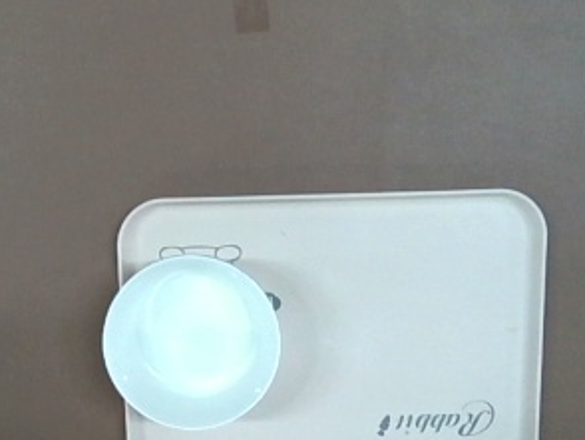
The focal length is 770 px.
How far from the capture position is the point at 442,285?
575 mm

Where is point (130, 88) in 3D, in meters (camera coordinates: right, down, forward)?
(-0.115, -0.092, 0.549)

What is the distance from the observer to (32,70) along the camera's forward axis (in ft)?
1.778

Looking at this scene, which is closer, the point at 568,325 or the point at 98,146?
the point at 98,146

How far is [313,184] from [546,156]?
165 millimetres

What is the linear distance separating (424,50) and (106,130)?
22.9cm

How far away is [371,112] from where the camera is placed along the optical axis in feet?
1.855

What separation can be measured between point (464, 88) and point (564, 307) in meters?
0.174

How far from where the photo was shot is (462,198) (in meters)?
0.573

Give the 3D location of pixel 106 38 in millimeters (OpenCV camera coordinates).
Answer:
(-131, -127, 546)

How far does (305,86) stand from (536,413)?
294 millimetres

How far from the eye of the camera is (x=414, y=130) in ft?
1.867

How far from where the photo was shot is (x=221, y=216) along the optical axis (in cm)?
55.8

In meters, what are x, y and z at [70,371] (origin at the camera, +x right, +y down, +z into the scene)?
(-0.166, 0.112, 0.554)

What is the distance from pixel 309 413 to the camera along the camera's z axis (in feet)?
1.873

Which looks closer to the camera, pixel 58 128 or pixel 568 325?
pixel 58 128

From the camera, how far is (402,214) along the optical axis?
57.0 cm

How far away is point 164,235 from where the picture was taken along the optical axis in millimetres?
555

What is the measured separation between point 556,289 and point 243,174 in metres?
0.241

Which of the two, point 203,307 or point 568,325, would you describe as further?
point 568,325

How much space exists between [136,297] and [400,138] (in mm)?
217
